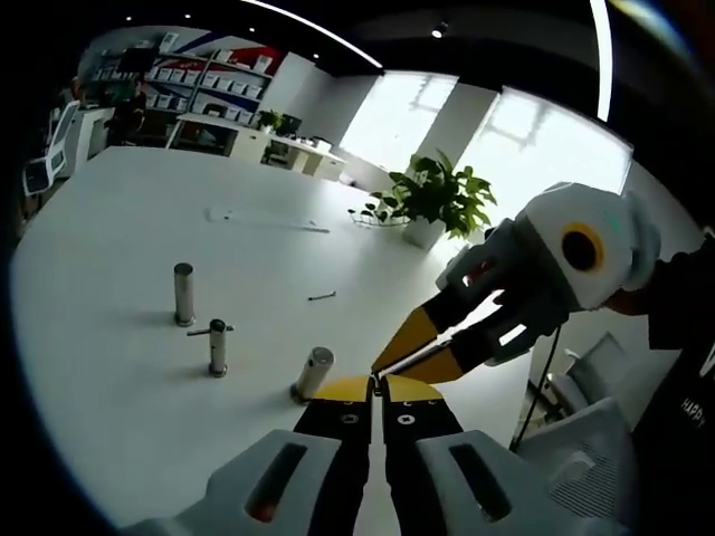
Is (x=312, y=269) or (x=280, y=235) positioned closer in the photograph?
(x=312, y=269)

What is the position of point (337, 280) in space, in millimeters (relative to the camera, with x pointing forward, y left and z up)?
(404, 58, -15)

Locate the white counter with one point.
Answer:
(111,223)

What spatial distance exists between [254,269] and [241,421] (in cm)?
22.2

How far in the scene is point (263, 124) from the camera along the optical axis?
8.130 feet

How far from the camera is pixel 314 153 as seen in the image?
308.5 cm

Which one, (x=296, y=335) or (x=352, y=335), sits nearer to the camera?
(x=296, y=335)

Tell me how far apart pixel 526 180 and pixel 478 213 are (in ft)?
6.240

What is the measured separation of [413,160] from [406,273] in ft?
1.616

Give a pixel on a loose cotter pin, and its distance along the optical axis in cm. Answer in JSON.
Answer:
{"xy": [321, 298], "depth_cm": 33.9}

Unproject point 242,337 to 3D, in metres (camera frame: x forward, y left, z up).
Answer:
(0.215, 0.134, -0.069)

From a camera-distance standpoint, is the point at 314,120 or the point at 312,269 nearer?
the point at 312,269

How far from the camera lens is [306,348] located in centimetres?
24.9

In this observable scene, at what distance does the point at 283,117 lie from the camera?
264.5cm

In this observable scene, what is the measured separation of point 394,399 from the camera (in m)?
0.083

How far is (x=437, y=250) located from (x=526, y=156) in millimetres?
2084

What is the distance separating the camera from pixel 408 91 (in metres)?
3.023

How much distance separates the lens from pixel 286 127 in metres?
2.956

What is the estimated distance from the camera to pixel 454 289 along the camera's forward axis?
0.435 ft
